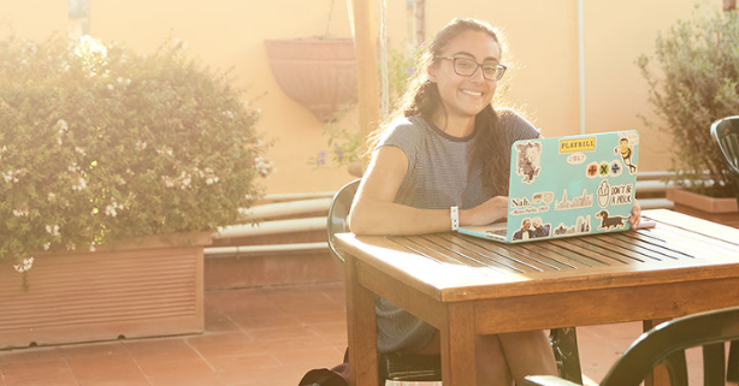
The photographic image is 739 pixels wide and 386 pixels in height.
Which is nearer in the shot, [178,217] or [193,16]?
[178,217]

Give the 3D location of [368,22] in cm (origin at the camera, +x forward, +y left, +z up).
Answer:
(427, 0, 58)

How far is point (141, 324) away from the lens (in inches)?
221

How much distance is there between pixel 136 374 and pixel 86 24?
2686 mm

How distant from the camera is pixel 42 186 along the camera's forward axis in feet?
17.2

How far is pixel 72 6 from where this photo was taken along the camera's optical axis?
6.94m

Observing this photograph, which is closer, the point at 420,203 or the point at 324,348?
the point at 420,203

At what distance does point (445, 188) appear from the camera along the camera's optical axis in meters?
3.44

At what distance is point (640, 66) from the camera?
23.0 ft

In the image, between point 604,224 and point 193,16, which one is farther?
point 193,16

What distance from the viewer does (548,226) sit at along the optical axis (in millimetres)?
2972

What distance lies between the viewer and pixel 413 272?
2676 mm

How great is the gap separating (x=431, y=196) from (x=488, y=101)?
0.31 m

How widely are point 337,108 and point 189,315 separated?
178cm

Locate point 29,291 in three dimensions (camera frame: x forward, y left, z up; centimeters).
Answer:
(543, 145, -42)

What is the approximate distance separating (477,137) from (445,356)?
1.09 meters

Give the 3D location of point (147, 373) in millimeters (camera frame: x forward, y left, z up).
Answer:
(5045, 879, -714)

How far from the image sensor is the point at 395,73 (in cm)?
644

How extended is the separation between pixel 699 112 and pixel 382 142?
3562 millimetres

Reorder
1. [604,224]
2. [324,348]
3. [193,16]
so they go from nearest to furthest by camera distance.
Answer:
[604,224]
[324,348]
[193,16]

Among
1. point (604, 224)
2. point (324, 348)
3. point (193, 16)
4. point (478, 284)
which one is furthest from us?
point (193, 16)

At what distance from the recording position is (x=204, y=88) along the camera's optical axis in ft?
18.2

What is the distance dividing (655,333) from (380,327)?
5.12ft
